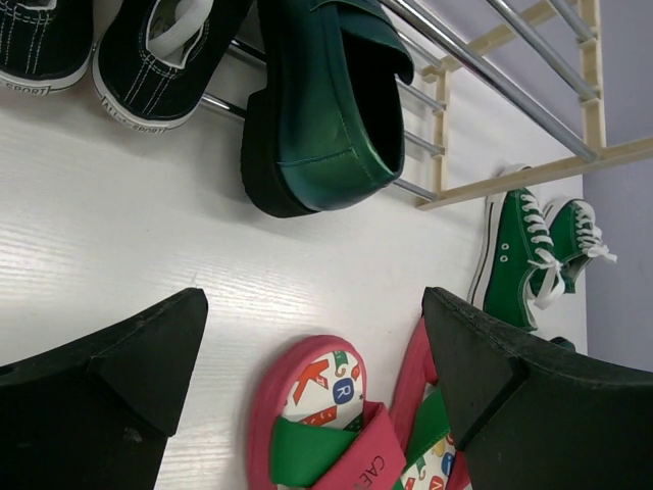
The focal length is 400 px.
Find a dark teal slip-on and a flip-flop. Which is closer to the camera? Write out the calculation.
Dark teal slip-on: pixel (322, 137), depth ≈ 25.4 cm
Flip-flop: pixel (318, 436), depth ≈ 29.9 cm
Comparison: 25.4 < 29.9
Answer: dark teal slip-on
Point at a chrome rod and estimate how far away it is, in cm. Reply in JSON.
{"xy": [418, 15], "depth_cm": 20.0}
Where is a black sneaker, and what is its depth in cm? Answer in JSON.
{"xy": [153, 68], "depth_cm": 20.2}
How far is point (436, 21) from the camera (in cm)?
20.6
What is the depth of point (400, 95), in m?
0.472
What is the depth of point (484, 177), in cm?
56.6
